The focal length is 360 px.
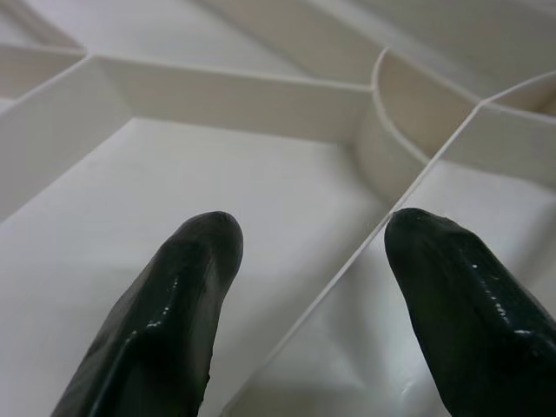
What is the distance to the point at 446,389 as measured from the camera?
6.9 centimetres

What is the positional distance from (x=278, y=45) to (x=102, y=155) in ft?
0.377

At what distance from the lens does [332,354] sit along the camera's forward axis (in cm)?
10.3

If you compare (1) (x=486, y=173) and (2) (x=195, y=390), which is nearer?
(2) (x=195, y=390)

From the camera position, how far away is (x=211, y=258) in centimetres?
7.5

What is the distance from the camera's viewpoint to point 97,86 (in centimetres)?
15.6

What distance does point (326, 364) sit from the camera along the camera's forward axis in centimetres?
10.2

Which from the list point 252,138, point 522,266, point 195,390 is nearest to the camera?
point 195,390

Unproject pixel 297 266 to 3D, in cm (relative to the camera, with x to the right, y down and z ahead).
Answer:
(0.6, 2.1, 12.3)

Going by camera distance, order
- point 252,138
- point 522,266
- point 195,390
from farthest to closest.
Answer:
1. point 252,138
2. point 522,266
3. point 195,390

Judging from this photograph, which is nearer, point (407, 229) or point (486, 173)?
point (407, 229)

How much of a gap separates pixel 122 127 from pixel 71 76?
0.035 m

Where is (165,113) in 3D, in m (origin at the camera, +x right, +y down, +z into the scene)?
(-0.057, -0.046, 0.170)

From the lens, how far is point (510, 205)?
142 mm

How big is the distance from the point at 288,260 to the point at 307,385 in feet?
0.138

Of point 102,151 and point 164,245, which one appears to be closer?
point 164,245

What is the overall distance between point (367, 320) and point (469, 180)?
85mm

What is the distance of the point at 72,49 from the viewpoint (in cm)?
15.7

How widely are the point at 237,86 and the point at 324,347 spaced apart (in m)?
0.111

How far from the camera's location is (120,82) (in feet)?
0.527

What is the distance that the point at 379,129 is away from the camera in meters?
0.139

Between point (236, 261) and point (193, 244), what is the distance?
2.4 cm

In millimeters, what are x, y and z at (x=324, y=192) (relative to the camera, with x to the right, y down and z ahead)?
(18, -6, 147)
